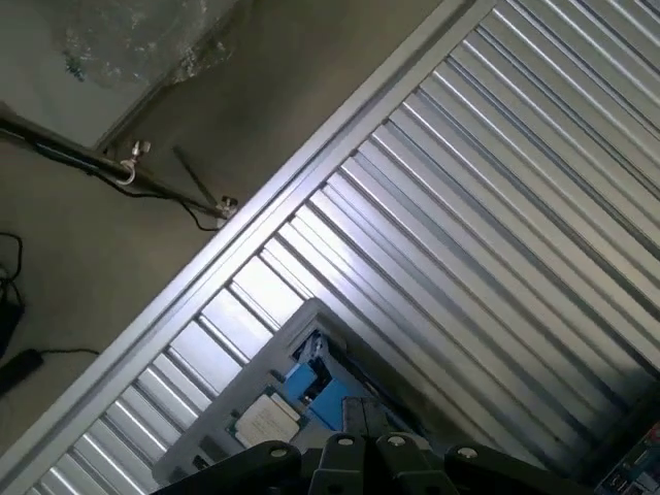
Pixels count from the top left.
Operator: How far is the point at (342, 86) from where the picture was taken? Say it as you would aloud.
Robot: One hundred twenty-three centimetres.
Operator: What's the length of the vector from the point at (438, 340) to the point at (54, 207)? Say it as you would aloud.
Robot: One hundred twenty-nine centimetres.
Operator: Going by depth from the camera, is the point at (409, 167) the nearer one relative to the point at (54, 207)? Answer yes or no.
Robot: Yes.
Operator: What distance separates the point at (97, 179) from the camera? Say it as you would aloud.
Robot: One hundred twenty-three centimetres.
